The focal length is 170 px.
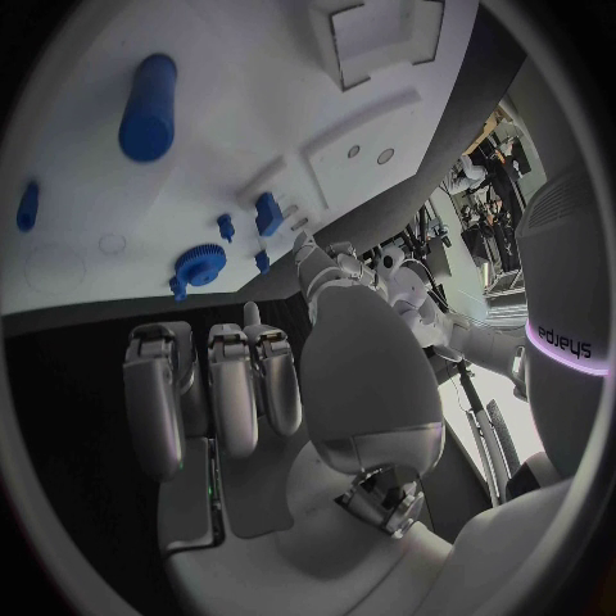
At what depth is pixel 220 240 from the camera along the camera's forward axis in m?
0.165

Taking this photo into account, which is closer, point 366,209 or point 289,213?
point 289,213

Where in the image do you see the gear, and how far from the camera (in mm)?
(199, 266), 161 mm

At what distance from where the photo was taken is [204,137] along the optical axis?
6.7cm

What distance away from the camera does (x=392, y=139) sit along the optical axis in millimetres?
122

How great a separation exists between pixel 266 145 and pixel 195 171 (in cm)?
4.9

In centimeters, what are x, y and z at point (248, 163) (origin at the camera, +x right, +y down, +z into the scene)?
(-4.0, -8.2, 10.3)

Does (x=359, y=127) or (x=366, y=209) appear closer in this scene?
(x=359, y=127)

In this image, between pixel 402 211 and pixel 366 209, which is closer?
pixel 366 209

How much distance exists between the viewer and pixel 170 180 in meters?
0.072

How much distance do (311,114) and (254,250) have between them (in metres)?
0.166

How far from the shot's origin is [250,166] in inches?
4.17

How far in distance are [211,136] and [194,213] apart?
0.192 ft

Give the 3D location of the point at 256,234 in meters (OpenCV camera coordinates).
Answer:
(-0.057, -0.070, 0.195)

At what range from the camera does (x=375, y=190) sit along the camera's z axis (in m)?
0.217

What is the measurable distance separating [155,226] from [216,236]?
6.6 centimetres

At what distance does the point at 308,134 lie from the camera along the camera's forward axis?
10.2 centimetres

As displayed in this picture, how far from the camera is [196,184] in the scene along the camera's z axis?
9.1 cm
